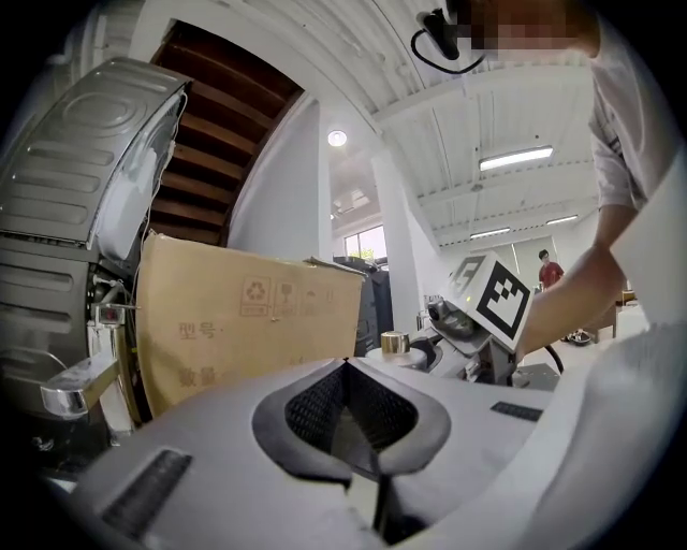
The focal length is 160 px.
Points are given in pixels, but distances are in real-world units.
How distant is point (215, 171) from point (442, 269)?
631.9 centimetres

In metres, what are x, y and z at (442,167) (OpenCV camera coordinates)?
(1.571, -1.706, 2.050)

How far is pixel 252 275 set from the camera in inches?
10.15

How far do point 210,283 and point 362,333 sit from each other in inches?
39.24

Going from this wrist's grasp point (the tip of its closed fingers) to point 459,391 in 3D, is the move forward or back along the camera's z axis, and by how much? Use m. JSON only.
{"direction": "back", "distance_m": 0.059}

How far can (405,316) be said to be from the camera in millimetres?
1322

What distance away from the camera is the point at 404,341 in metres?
0.152

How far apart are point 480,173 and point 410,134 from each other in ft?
5.146

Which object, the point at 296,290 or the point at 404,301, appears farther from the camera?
the point at 404,301

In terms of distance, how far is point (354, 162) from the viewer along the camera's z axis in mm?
1898

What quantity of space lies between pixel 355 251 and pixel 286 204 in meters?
2.505

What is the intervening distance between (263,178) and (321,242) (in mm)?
1253

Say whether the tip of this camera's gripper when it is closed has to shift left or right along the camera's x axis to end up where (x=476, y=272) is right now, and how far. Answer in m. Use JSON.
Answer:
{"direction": "right", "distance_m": 0.122}

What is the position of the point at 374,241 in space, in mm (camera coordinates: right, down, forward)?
(626, -686, 3237)

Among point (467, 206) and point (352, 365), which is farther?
point (467, 206)

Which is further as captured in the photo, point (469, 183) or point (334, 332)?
point (469, 183)

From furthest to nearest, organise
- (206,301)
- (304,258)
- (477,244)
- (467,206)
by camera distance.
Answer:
(477,244), (467,206), (304,258), (206,301)

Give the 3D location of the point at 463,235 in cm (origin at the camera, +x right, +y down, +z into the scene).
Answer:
(358.8, -116.7, 414.8)

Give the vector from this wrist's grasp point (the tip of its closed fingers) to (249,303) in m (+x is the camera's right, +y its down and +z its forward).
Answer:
(-0.168, -0.004, 0.142)

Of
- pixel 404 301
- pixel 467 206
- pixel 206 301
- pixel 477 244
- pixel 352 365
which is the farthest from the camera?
pixel 477 244

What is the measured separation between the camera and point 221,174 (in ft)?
3.951

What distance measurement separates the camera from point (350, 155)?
5.848 feet

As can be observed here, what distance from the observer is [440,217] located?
3.644 m

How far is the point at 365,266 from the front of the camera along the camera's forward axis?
1187 mm

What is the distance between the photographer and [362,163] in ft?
6.307

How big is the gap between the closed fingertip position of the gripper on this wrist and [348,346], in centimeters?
40.3

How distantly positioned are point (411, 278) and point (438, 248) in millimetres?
4727
